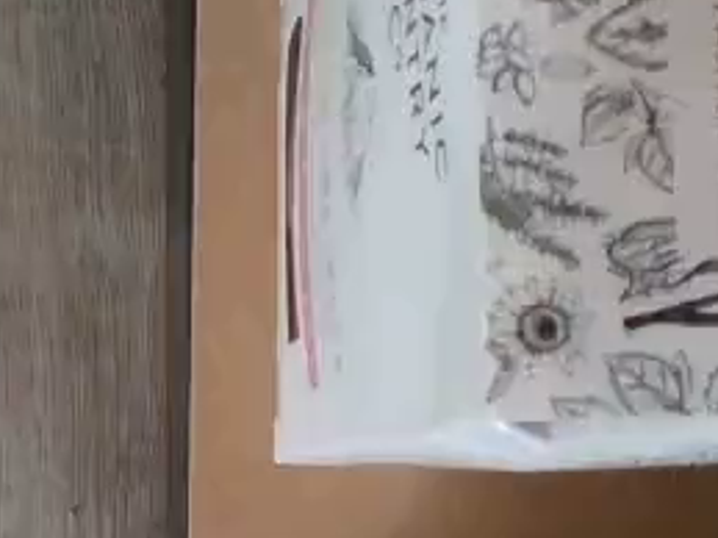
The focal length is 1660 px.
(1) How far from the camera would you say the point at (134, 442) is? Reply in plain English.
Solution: That's 45.2 cm.
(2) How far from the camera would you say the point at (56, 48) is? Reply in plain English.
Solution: That's 46.1 cm.
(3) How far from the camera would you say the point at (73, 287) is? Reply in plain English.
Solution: That's 45.4 cm.
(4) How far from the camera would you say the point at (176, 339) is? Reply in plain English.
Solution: That's 45.7 cm.
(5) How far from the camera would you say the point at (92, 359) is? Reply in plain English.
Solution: That's 45.3 cm.
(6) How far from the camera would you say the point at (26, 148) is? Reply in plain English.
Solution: That's 45.6 cm.
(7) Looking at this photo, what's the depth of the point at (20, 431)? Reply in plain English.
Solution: 44.7 cm.
